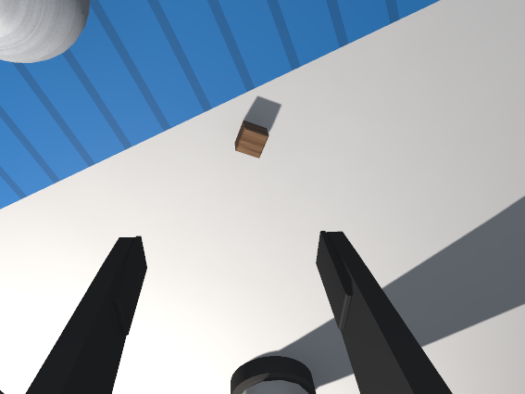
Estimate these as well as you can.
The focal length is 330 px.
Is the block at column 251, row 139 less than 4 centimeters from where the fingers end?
No.

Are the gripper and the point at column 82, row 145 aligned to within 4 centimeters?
No.

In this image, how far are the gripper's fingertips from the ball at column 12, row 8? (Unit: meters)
0.132 meters.

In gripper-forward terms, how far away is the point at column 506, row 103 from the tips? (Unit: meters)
0.116 meters.

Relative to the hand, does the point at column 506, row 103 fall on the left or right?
Right.

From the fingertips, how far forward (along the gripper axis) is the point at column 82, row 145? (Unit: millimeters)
114 millimeters.

